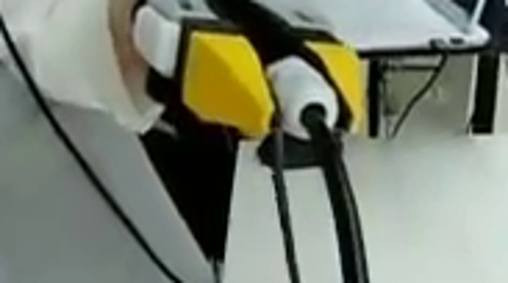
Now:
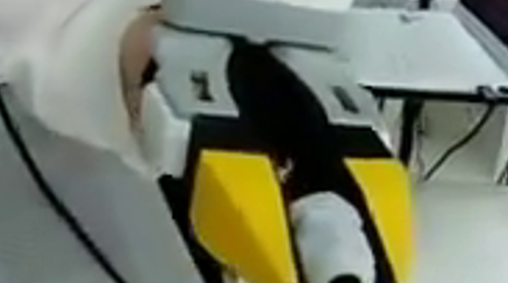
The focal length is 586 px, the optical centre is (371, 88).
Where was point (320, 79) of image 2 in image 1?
[282, 5]
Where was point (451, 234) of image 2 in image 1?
[417, 181]
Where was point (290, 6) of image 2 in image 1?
out of view
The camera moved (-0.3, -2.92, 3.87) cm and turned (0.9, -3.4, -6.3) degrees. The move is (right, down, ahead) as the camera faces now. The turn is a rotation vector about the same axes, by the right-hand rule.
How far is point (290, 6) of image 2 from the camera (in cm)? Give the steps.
In image 1: out of view, so can't triangulate
Estimated depth ≈ 22.1 cm
